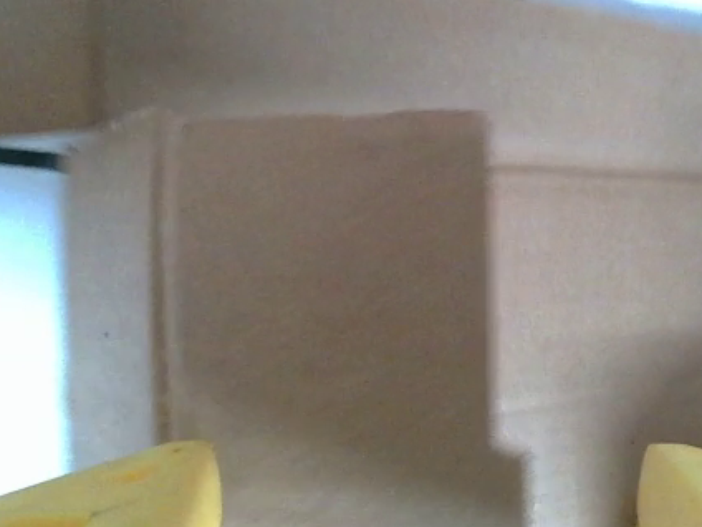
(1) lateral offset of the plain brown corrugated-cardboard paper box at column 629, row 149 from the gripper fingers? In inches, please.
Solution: Approximately 2.6 inches right.
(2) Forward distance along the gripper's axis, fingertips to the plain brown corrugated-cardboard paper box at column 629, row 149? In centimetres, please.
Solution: 13.5 centimetres from the fingertips.
